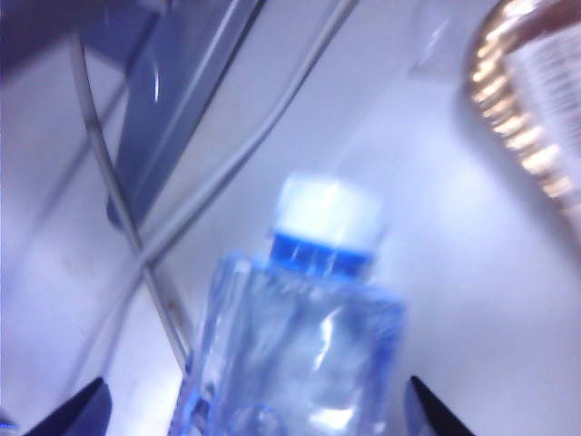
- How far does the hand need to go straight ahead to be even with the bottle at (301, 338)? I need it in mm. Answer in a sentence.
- In the pointing direction, the distance still to close between the jaws and the bottle at (301, 338) is 26 millimetres.
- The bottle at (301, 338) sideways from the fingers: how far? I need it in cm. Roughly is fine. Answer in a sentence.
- Measured sideways from the fingers, the position of the bottle at (301, 338) is 1 centimetre to the right.
